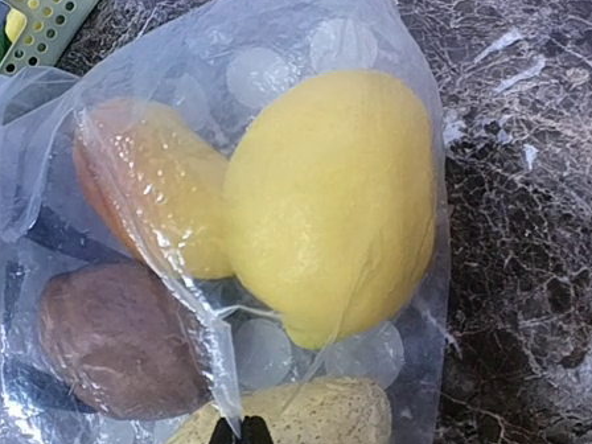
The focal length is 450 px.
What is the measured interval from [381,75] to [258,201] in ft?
0.174

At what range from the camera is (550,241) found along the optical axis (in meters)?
0.132

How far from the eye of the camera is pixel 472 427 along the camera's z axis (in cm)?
12.9

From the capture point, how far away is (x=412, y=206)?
11.8 centimetres

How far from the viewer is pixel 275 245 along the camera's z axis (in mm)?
116

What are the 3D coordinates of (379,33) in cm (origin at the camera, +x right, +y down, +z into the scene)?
(3.7, -7.8, 17.8)

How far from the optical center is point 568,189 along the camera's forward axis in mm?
133

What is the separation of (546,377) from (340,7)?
16.9 centimetres

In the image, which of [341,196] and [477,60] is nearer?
[341,196]

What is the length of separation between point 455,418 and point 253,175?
100mm

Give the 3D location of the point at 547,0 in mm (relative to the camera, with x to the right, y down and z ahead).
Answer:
(104, -87, 149)

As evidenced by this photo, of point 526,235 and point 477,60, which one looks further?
point 477,60

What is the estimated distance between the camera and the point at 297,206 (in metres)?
0.115

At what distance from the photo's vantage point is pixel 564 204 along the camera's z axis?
0.434 ft

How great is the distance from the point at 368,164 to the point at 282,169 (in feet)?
0.074

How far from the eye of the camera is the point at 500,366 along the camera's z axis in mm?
130

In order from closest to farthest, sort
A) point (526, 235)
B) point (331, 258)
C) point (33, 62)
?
point (331, 258) < point (526, 235) < point (33, 62)

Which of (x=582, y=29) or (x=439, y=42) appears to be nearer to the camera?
(x=582, y=29)

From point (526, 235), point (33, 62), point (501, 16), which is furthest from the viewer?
point (33, 62)

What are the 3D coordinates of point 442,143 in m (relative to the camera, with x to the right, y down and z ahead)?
(0.054, -0.028, 0.160)

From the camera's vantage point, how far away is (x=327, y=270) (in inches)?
4.47

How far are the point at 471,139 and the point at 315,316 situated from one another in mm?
87

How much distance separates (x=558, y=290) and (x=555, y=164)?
4.2cm
